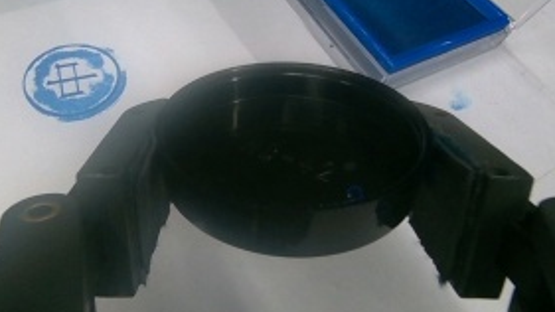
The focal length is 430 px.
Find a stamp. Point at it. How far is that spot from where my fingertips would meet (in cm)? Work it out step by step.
Where the fingertips would meet: pixel (282, 145), depth ≈ 11.2 cm
Stamp: pixel (76, 76), depth ≈ 18.6 cm
Ahead = object depth − fingertip depth = 18.6 − 11.2 = 7.4 cm
Right of the fingertips ≈ -8.3 cm
Down from the fingertips ≈ -2.6 cm
Total distance = √(ahead² + right² + down²) = √(7.4² + (-8.3)² + (-2.6)²) = 11.4 cm
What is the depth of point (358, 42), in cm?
20.0
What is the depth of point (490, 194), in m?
0.070
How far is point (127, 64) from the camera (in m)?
0.193
